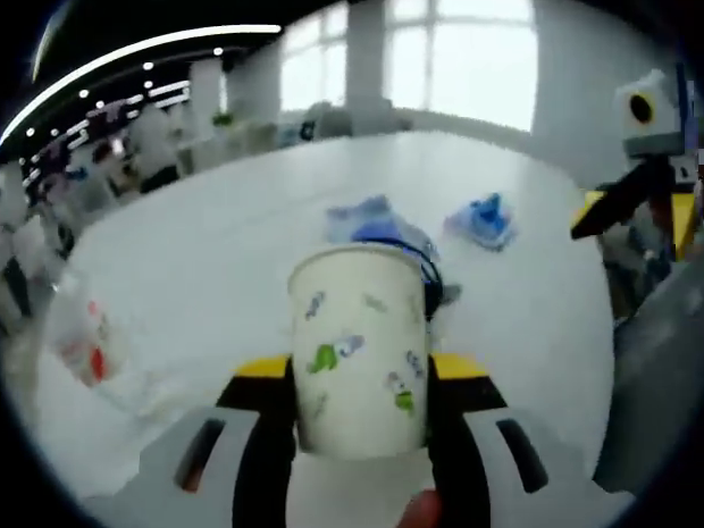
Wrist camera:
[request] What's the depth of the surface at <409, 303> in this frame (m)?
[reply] ~0.09 m
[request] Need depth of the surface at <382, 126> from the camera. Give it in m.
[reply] ~1.40 m
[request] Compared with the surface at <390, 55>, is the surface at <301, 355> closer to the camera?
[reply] yes
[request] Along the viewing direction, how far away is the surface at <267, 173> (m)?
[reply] ~0.64 m
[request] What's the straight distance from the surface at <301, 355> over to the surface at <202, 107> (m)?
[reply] ~5.61 m
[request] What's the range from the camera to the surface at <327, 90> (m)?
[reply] ~2.80 m
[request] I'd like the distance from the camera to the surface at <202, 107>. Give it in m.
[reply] ~3.49 m
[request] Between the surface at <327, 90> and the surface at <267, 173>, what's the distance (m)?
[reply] ~3.10 m
